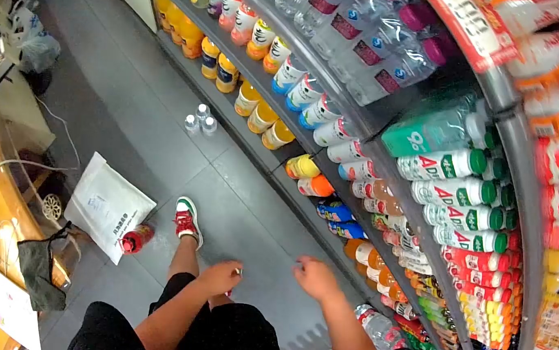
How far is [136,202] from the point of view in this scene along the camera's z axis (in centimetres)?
102.4

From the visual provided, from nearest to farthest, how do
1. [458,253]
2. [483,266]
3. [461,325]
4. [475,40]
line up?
[475,40]
[483,266]
[458,253]
[461,325]

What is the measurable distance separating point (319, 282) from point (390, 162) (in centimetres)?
29.0

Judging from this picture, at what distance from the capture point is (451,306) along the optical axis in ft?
1.904

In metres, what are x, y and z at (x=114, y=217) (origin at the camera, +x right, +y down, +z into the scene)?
(-0.778, 0.179, 0.983)

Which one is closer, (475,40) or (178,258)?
(475,40)

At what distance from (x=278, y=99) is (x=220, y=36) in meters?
0.286

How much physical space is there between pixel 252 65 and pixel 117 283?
129.7cm

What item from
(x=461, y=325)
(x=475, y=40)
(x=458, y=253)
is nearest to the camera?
(x=475, y=40)

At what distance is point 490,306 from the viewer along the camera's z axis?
419 mm

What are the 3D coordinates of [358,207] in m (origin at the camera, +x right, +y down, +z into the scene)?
(0.261, 0.104, 0.797)

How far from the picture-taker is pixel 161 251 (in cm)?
109.1

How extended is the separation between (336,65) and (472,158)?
29.1 centimetres

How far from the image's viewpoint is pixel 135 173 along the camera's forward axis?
1067mm

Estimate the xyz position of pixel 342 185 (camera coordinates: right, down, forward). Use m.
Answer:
(0.204, 0.032, 0.797)

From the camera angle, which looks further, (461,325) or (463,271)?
(461,325)

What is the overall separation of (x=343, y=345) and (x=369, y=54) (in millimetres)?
496

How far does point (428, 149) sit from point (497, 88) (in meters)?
0.199

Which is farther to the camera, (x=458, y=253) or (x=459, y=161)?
(x=458, y=253)

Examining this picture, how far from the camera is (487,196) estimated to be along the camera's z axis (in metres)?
0.316

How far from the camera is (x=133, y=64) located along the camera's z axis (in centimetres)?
109.6

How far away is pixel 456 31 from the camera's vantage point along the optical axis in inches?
7.53

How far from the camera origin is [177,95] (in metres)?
1.166
